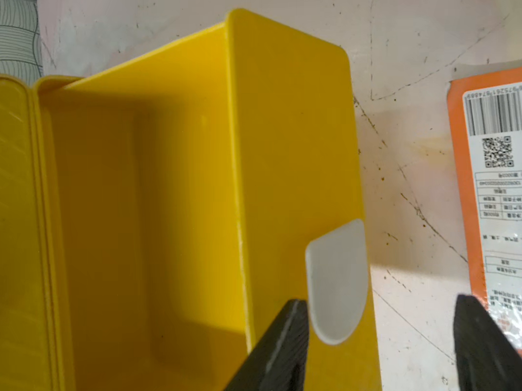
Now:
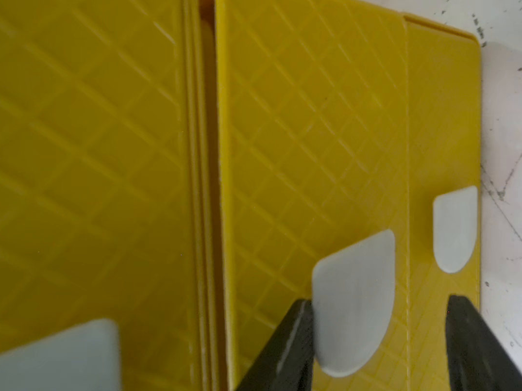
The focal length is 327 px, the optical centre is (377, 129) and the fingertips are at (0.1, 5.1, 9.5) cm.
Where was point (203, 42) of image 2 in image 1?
[42, 120]
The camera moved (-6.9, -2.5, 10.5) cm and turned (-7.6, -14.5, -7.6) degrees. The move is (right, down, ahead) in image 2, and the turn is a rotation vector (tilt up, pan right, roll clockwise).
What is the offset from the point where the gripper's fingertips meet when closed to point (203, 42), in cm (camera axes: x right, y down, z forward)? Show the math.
Same point in image 1: (42, 120)
Lens distortion: small
Corrected for the turn = (42, 120) rotated by (7.6, 14.5, 7.6) degrees = (180, 50)
Disparity in x = 180 − 203 = -23 px
Pixels from centre = 180 − 377 = -197 px
Depth = (focal length × move right − pixels from centre × move ahead) ÷ disparity = (327 × (-6.9) − (-197) × 10.5) ÷ (-23) = (-2256.3 − (-2068.5)) ÷ (-23) = -187.8 ÷ (-23) = 8.2 cm
Right of the camera ≈ -4.4 cm
Down from the camera ≈ -2.0 cm
Offset = (right, down, depth) − fingertips = (-4.4, -2.0, 8.2) − (0.1, 5.1, 9.5) = (-4.5, -7.1, -1.3) cm
Would closing now pinch that exact spot? no
